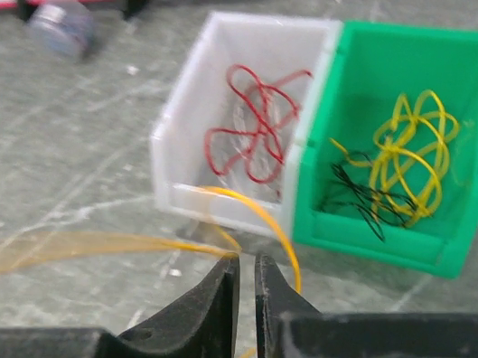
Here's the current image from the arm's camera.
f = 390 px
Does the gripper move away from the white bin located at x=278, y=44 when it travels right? no
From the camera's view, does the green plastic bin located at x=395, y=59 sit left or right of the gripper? right
